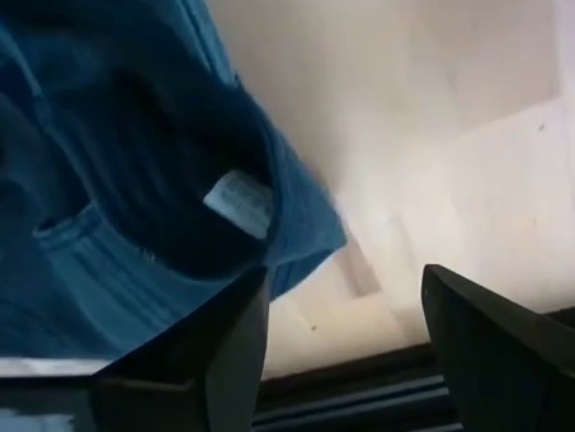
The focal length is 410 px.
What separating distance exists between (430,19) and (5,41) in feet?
0.42

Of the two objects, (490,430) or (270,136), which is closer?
(490,430)

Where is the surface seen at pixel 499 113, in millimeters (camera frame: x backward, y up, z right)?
(-146, 38, 78)

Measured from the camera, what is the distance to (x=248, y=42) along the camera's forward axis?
0.14 metres

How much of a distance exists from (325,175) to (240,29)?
6.3cm

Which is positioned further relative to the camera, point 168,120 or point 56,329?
point 56,329

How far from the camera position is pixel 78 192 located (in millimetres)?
152

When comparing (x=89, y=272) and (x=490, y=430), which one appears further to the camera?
(x=89, y=272)

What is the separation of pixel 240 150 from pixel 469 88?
0.273 ft

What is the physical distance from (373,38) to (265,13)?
3.6 centimetres

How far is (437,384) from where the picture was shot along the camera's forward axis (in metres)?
0.23

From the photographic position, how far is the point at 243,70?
0.14m

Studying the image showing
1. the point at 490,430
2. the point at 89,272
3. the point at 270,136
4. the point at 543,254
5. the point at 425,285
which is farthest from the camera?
the point at 543,254

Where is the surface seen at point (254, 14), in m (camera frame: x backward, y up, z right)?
(-0.134, 0.065, -0.010)

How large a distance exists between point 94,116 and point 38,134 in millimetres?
26

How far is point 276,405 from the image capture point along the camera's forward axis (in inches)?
9.90

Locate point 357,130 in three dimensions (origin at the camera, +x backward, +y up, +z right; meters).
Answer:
(-0.155, 0.032, 0.027)

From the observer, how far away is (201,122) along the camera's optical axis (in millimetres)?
137

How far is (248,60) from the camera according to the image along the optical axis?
143 mm

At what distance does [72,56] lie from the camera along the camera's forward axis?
129mm

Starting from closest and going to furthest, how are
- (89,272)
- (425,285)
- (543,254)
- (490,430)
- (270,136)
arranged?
(490,430) < (425,285) < (270,136) < (89,272) < (543,254)

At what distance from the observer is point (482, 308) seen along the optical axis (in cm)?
7.5

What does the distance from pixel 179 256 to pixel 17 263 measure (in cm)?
6.5
